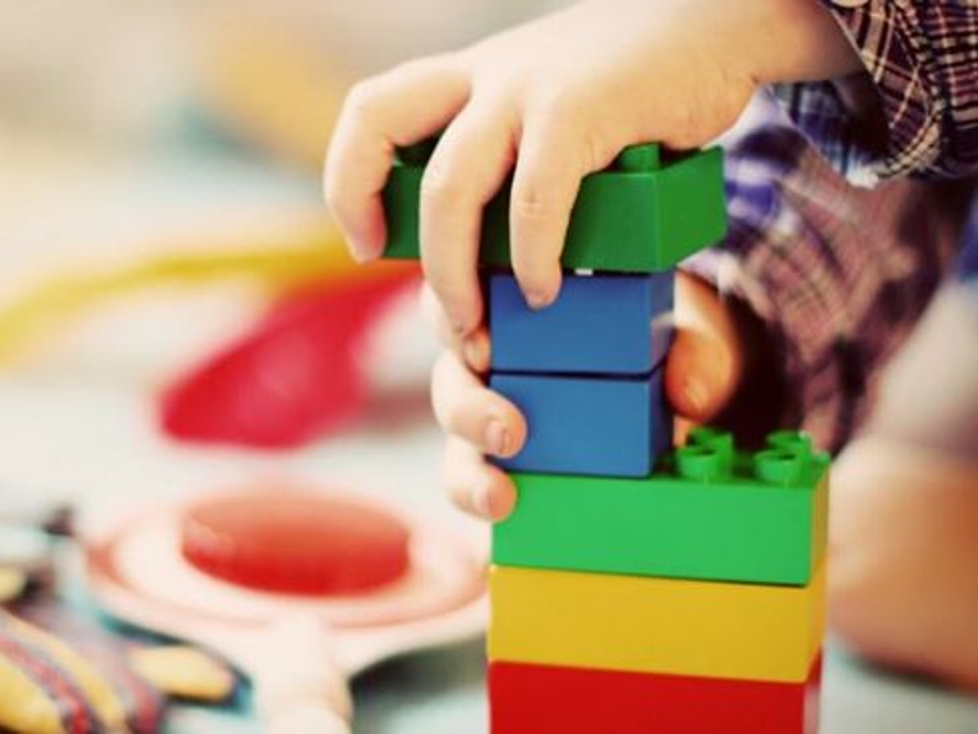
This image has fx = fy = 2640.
lens-to-green toy block at [682, 514] distance - 511 mm.
the yellow toy block at [656, 624] depth from viewpoint - 516 mm.
range the yellow toy block at [656, 624] to the green toy block at [682, 514] - 23 mm.
more distant: the spot at pixel [634, 588] or the spot at pixel [862, 237] - The spot at pixel [862, 237].
camera depth of the spot at pixel [718, 1] - 528 mm.
estimated depth of the spot at pixel [674, 572] - 514 mm.
